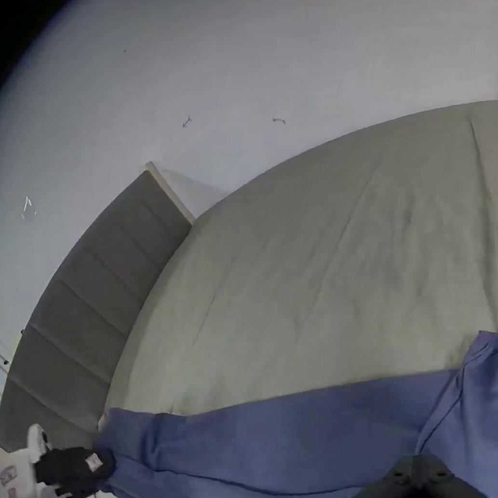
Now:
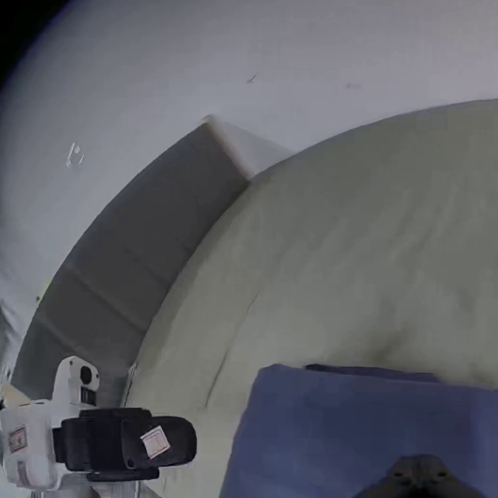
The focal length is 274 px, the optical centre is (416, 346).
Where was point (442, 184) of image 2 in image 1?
[348, 208]
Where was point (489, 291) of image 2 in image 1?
[377, 301]
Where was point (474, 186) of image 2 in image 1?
[374, 205]
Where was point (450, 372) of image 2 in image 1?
[344, 378]
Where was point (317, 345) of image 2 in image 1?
[245, 371]
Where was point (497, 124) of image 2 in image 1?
[408, 138]
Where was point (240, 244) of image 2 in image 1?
[184, 288]
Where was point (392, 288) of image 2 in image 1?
[300, 311]
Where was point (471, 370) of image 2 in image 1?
[361, 373]
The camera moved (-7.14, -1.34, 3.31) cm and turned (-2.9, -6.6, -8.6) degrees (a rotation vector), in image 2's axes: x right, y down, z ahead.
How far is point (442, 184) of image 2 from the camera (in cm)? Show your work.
In image 1: (348, 208)
Lens distortion: too large to triangulate
Depth by eye: about 38.4 cm
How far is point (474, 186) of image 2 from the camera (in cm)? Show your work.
In image 1: (374, 205)
Lens distortion: too large to triangulate
Depth by eye: about 36.0 cm
